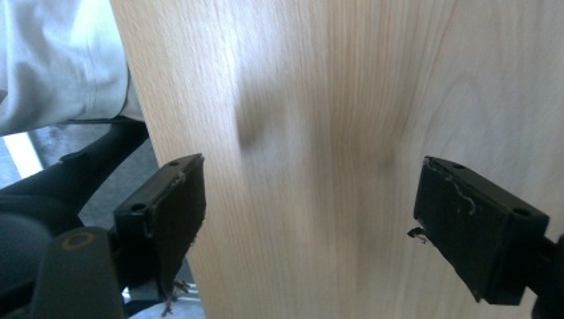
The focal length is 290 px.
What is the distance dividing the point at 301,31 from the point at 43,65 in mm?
149

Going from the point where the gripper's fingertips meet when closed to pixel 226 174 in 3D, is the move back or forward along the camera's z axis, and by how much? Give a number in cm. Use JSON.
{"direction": "forward", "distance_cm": 2.0}

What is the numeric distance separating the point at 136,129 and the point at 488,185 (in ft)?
1.267

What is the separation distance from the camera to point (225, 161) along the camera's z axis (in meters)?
0.129

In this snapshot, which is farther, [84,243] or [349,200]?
[349,200]

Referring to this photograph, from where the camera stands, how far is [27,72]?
0.523 feet

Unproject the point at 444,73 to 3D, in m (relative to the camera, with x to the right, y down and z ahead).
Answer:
(0.058, -0.031, 0.103)

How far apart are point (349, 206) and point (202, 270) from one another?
89 mm

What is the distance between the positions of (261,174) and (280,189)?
1.1 centimetres

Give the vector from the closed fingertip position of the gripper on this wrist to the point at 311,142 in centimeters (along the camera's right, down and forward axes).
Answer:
(0.4, -1.3, 0.8)

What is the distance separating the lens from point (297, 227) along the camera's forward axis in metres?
0.139

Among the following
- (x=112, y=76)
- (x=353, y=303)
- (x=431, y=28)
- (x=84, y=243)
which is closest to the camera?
(x=84, y=243)

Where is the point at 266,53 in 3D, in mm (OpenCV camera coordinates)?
(-6, -39, 108)

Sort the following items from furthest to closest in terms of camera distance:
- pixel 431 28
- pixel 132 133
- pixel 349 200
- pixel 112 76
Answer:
pixel 132 133
pixel 112 76
pixel 349 200
pixel 431 28

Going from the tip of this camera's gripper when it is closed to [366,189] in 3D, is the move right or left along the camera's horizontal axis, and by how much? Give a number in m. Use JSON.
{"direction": "right", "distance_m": 0.028}

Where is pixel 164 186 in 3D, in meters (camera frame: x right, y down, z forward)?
(-0.030, 0.007, 0.073)

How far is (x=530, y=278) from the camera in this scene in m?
0.063

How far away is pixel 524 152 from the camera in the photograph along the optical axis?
0.110 metres

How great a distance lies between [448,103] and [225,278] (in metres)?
0.138

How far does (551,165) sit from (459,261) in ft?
0.236

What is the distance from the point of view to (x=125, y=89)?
0.620 feet

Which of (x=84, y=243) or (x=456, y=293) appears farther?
(x=456, y=293)

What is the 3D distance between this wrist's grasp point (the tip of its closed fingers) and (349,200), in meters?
0.029

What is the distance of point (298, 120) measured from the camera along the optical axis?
0.384ft

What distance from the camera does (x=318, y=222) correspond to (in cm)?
13.6

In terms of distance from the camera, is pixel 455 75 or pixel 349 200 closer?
pixel 455 75

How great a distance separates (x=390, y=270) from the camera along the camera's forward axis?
142 millimetres
